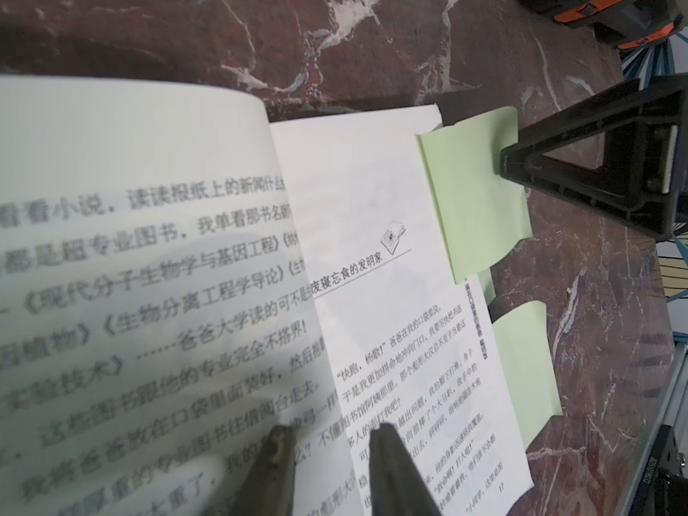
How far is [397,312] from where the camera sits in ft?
0.562

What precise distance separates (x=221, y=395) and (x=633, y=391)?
0.507 m

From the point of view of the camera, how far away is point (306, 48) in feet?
0.540

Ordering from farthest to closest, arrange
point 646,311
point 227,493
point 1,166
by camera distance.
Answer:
point 646,311, point 227,493, point 1,166

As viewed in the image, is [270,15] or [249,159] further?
[270,15]

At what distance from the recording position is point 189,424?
83 mm

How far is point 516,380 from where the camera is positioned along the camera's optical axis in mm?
249

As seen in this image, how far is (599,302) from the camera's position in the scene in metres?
0.396

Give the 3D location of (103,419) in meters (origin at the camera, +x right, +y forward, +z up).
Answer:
(-0.046, 0.072, -0.028)

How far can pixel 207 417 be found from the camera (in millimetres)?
86

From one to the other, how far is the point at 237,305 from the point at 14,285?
0.043 meters

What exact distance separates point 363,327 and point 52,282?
11.2 centimetres

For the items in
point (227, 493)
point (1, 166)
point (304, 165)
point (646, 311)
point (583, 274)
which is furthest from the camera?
point (646, 311)

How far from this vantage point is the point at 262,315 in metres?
0.098

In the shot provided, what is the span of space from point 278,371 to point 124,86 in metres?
0.074

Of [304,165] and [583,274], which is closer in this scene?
[304,165]

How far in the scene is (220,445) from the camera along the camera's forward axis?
0.088m

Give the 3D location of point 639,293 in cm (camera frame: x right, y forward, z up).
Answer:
(37.7, 49.8, -4.0)

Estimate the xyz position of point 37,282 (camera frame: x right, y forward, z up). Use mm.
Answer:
(-56, 66, -4)

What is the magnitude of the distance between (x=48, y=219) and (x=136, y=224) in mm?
15

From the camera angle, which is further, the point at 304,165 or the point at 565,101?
the point at 565,101

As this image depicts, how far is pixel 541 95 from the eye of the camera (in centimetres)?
34.0
